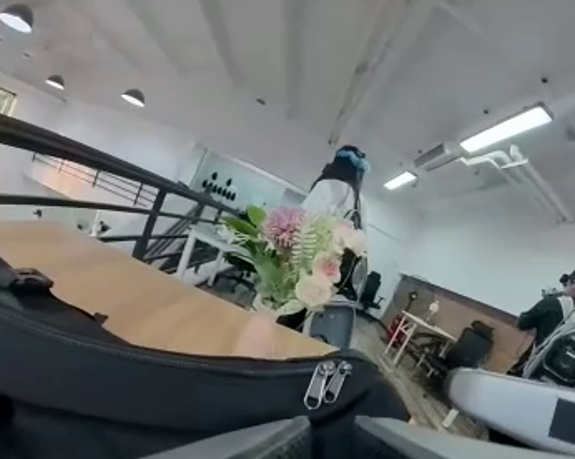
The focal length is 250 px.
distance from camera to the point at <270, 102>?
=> Looks like 5.53 m.
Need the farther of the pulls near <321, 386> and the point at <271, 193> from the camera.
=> The more distant is the point at <271, 193>.
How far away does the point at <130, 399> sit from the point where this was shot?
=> Looks like 0.11 m.
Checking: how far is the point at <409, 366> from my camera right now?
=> Looks like 3.10 m.
